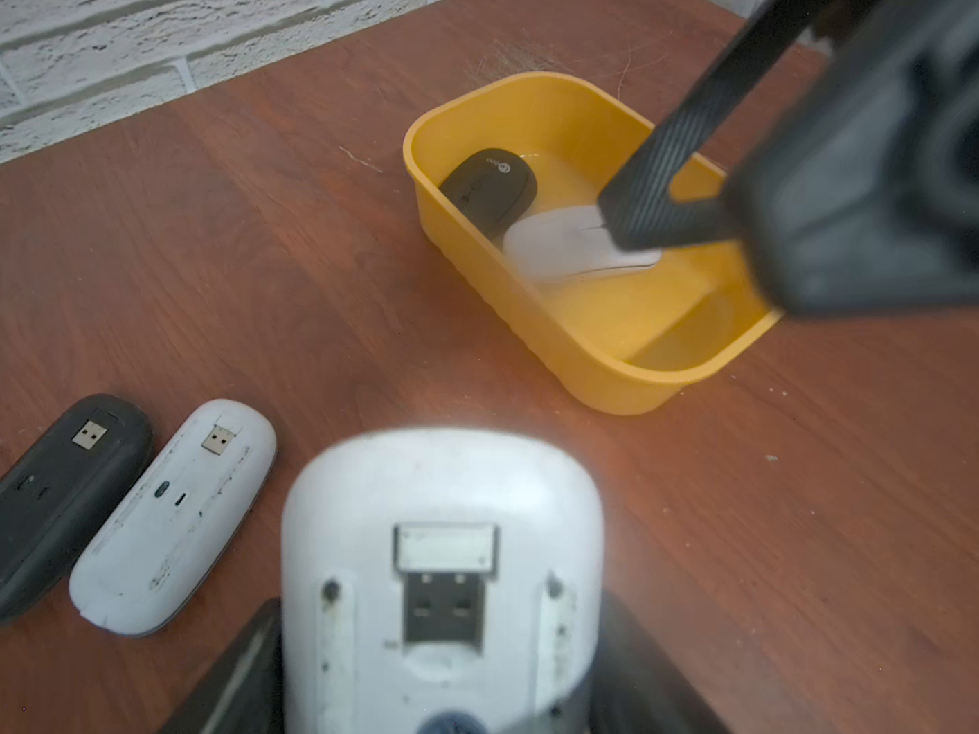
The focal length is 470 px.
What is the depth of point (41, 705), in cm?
21.0
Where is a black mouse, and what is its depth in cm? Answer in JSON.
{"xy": [490, 183], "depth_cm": 34.4}
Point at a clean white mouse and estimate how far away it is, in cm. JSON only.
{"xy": [144, 564], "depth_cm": 21.5}
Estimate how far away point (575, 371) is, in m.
0.263
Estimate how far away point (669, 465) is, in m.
0.267
